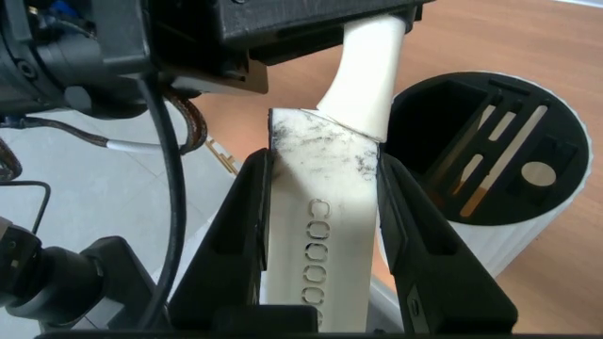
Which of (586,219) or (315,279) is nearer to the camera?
(315,279)

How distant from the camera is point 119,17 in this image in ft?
0.331

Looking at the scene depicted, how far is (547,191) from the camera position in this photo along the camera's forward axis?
204 mm

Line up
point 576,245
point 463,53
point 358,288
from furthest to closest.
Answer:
1. point 463,53
2. point 576,245
3. point 358,288

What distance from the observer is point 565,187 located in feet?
0.660

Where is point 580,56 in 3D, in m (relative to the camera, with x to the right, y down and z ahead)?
(0.461, -0.190, 0.502)

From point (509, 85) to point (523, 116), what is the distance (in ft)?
0.105

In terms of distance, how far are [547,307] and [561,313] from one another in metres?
0.011

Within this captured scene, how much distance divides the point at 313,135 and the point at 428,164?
0.148 meters

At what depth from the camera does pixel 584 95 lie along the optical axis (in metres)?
0.457

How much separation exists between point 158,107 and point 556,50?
2.164 ft

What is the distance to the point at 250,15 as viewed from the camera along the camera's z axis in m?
0.120

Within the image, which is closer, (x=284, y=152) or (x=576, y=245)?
(x=284, y=152)

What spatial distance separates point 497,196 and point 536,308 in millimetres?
207

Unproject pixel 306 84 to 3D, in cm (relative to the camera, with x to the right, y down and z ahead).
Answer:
(1.4, -18.1, 64.2)

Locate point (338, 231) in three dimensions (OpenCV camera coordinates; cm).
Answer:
(1.7, 2.7, 13.8)

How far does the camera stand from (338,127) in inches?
5.42

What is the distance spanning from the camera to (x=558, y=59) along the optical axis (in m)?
0.509

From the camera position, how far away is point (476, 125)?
0.813 feet

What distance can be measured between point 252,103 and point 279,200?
545mm

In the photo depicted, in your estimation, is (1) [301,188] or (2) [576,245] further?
(2) [576,245]

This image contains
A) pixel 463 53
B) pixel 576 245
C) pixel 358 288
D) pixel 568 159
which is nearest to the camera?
pixel 358 288

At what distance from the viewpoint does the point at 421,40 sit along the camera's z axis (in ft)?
2.063
